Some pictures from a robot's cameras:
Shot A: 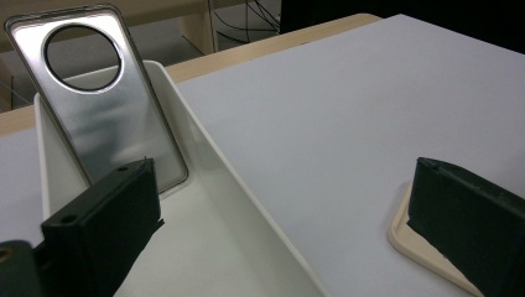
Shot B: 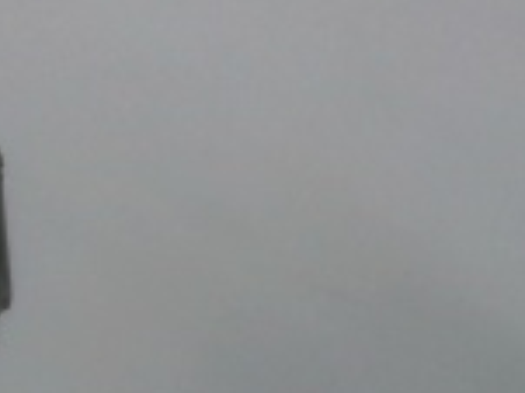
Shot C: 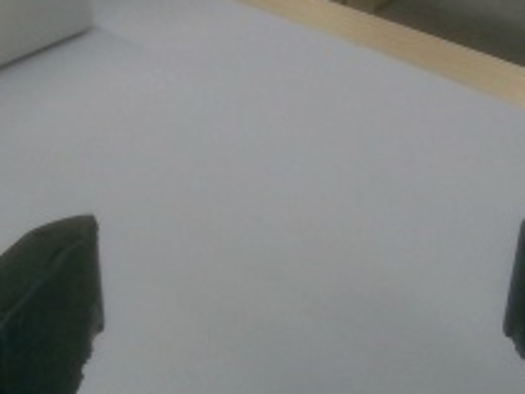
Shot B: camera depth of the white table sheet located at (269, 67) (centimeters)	32.1
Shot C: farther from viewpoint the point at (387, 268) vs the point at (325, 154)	point at (325, 154)
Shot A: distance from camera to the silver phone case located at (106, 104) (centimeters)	22.3
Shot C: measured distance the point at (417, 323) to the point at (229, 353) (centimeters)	8.5
